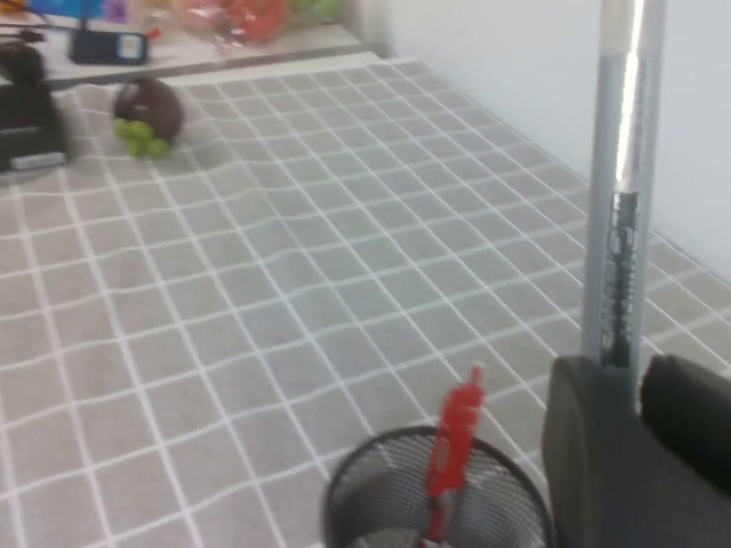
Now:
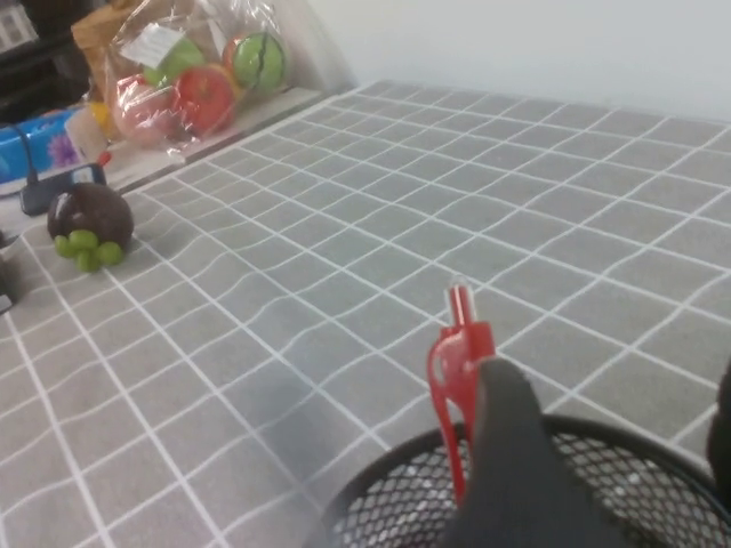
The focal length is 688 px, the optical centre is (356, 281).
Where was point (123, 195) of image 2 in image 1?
[167, 83]
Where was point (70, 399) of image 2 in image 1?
[116, 272]
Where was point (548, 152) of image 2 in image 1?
[525, 202]
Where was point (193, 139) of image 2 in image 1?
[237, 44]
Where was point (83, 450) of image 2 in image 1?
[127, 320]
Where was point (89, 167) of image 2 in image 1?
[138, 36]
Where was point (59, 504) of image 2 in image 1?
[108, 355]
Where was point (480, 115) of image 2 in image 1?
[486, 140]
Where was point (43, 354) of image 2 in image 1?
[93, 222]
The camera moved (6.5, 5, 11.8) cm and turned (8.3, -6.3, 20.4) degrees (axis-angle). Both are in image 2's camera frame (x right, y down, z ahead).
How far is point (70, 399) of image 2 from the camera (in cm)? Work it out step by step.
Match in image 1: (116, 272)
Lens distortion: small
With the camera's turn undone = (116, 272) rotated by (-8.3, 6.3, -20.4) degrees = (222, 439)
Disparity in x = 222 - 70 = 152 px
Pixels from centre = 222 - 356 = -134 px
Depth = (focal length · move right - pixels from centre · move ahead) / disparity = (688 · 6.5 - (-134) · 11.8) / 152 = (4472 - (-1581.2)) / 152 = 6053.2 / 152 = 39.8 cm
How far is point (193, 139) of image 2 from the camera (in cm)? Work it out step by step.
Match in image 1: (237, 44)
Lens distortion: small
With the camera's turn undone = (237, 44) rotated by (-8.3, 6.3, -20.4) degrees = (261, 192)
Disparity in x = 261 - 193 = 68 px
Pixels from centre = 261 - 356 = -95 px
Depth = (focal length · move right - pixels from centre · move ahead) / disparity = (688 · 6.5 - (-95) · 11.8) / 68 = (4472 - (-1121)) / 68 = 5593 / 68 = 82.2 cm
